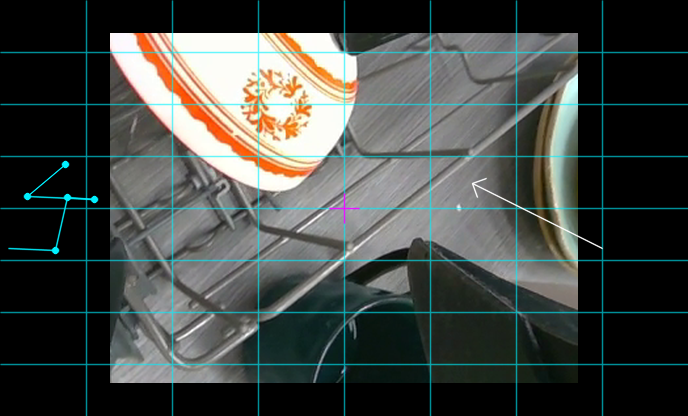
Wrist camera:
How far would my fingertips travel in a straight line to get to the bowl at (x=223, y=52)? Approximately 6 cm.
